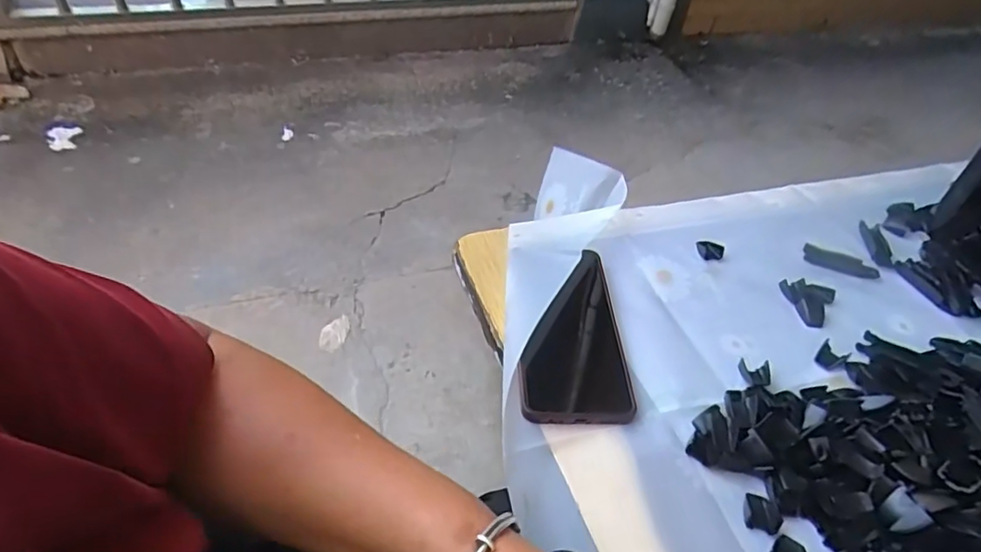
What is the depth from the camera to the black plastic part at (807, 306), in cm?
49.3
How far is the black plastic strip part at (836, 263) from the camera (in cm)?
54.0
